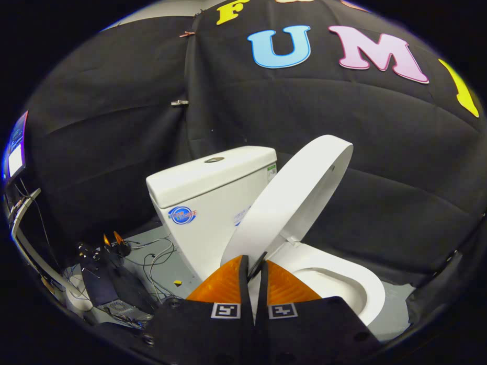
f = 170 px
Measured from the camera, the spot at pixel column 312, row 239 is 79.9 centimeters away.
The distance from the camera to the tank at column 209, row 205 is 34.3 centimeters.
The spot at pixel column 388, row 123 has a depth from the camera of 38.0 centimeters.
